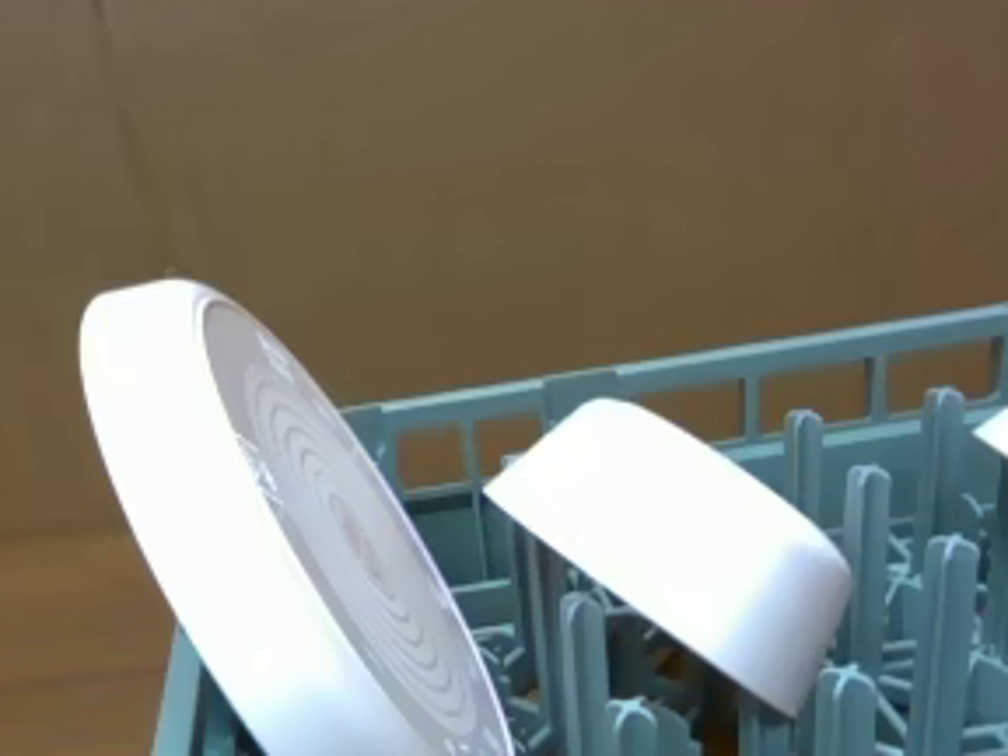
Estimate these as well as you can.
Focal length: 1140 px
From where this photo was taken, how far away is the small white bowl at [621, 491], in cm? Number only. 31.5
